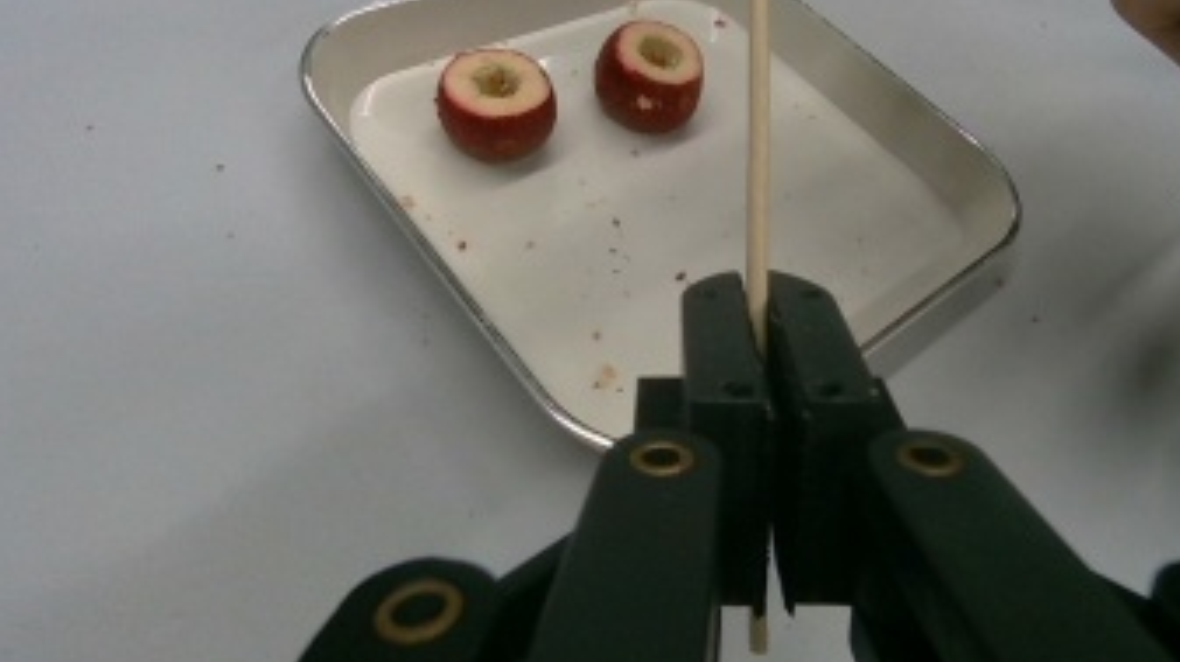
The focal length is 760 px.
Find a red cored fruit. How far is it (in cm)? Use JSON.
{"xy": [495, 92], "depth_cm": 19.3}
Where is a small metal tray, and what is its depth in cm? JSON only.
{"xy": [565, 236], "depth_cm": 18.6}
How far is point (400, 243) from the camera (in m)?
0.178
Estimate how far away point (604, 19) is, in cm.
24.4
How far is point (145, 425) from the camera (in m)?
0.142
